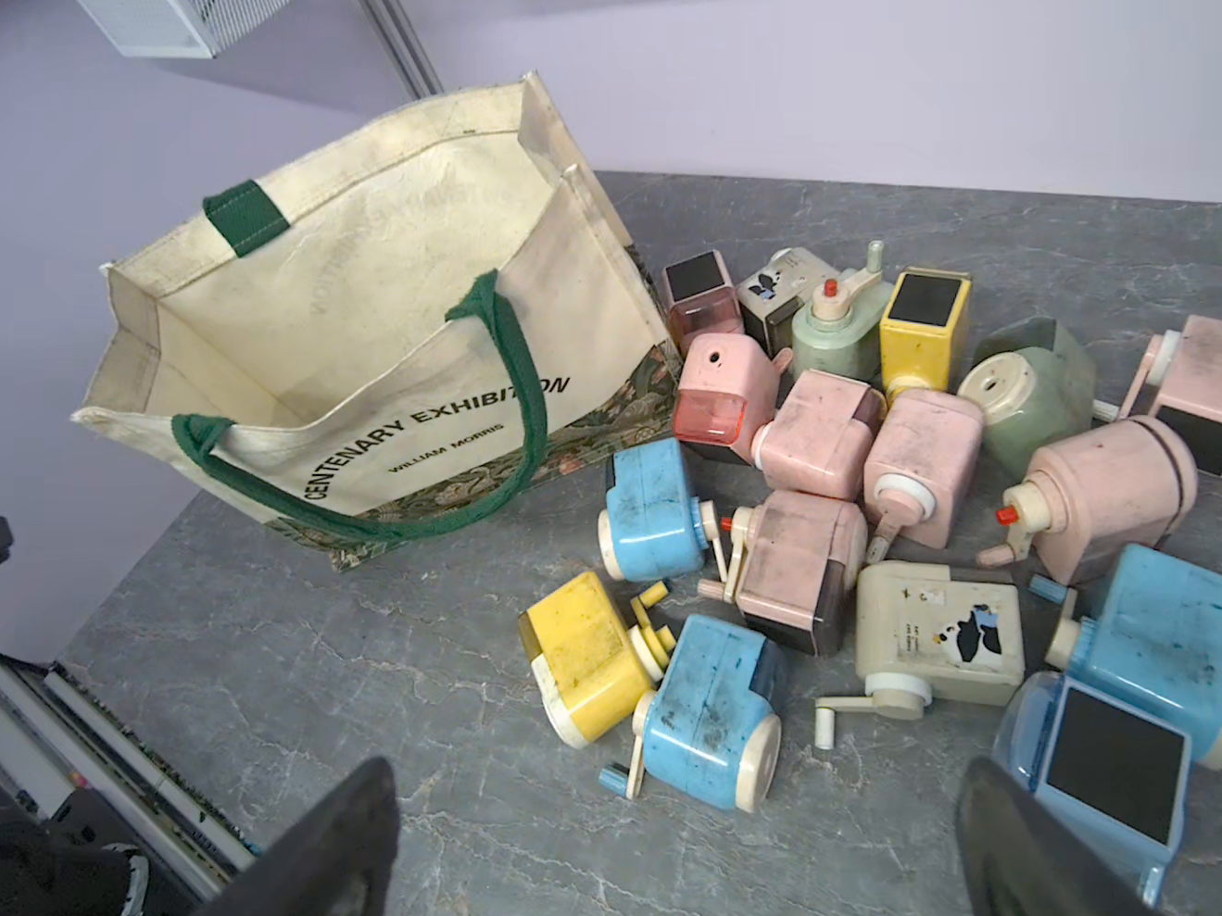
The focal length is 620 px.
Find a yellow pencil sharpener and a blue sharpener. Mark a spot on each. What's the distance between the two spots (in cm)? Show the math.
Yellow pencil sharpener: pixel (928, 307), depth ≈ 42.0 cm
Blue sharpener: pixel (650, 522), depth ≈ 41.5 cm
Difference in the image plane ≈ 23.0 cm
Depth difference = 42.0 − 41.5 = 0.5 cm
Distance = √(difference in the image plane² + depth difference²) = √(23.0² + 0.5²) = 23.0 cm
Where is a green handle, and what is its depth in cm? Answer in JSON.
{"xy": [199, 430], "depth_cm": 31.6}
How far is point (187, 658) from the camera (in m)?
0.524
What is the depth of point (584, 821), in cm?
37.3
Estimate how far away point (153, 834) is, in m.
0.438
